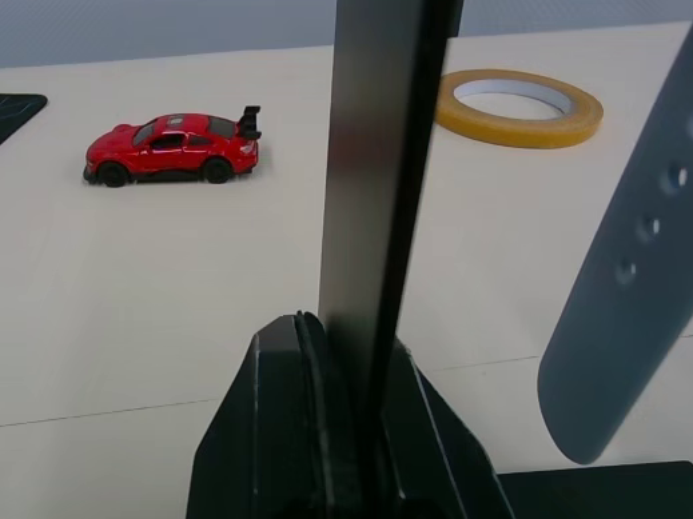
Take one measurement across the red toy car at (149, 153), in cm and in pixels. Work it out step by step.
Real size ~ 9.9 cm
Endpoints: (86, 160), (256, 142)
Size in the image = sqrt((256 - 86)**2 + (160 - 142)**2) = 171 px
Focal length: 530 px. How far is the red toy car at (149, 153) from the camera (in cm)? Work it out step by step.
Depth = focal length * real size / size in the image = 530 * 9.9 / 171 = 30.7 cm
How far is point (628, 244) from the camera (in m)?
0.09
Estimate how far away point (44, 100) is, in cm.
41.1
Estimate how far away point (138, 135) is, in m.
0.31
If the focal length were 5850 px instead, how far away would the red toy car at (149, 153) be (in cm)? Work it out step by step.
Depth = focal length * real size / size in the image = 5850 * 9.9 / 171 = 338.7 cm
